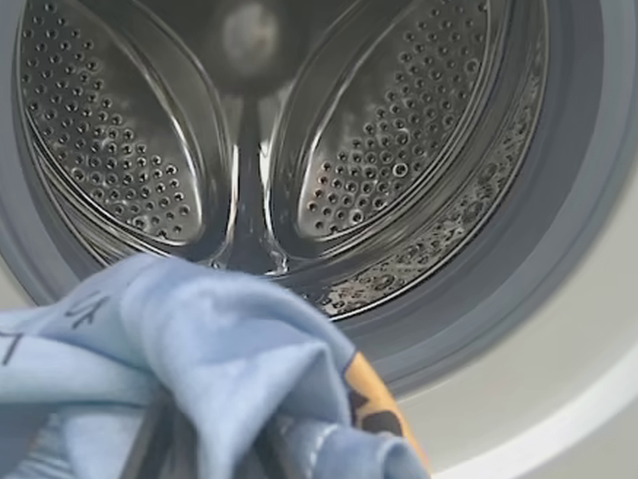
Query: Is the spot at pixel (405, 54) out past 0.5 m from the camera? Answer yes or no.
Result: yes
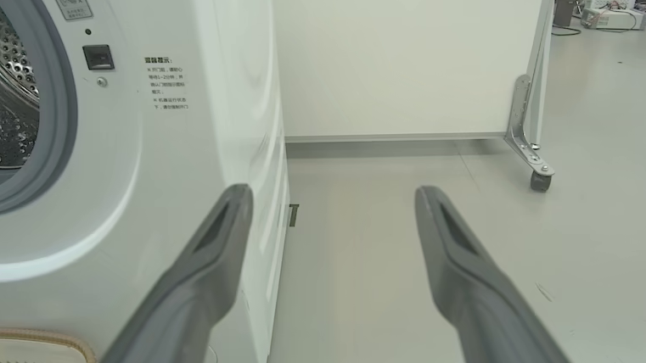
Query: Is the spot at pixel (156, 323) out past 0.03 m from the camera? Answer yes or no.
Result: yes
